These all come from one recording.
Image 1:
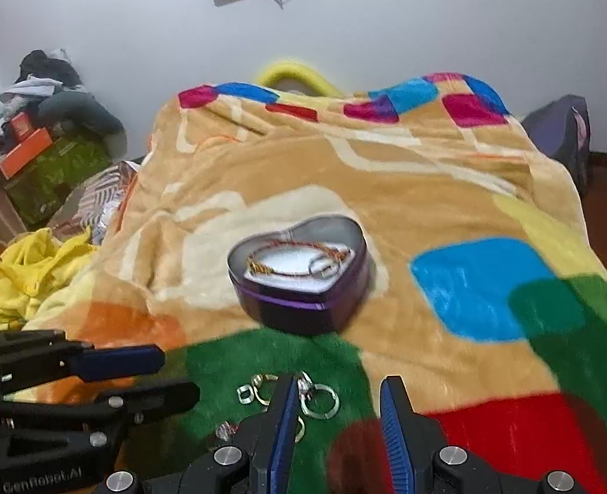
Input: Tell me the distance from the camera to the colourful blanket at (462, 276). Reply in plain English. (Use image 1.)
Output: Looks like 23.2 centimetres.
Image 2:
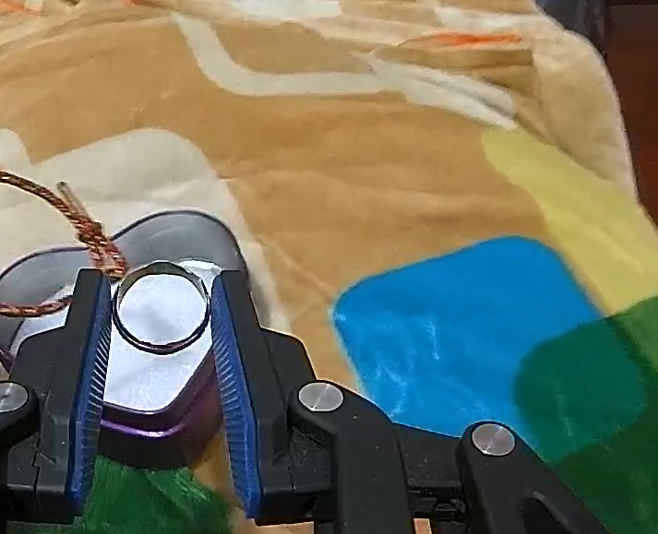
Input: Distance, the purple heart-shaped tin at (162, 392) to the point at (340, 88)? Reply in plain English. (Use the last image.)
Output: Around 21.3 centimetres.
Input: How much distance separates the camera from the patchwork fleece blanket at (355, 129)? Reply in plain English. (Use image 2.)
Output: The camera is 29.4 centimetres from the patchwork fleece blanket at (355, 129).
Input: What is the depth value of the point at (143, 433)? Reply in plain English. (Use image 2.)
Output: The depth is 16.2 centimetres.
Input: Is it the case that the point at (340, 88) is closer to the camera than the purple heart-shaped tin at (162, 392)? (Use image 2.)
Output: No
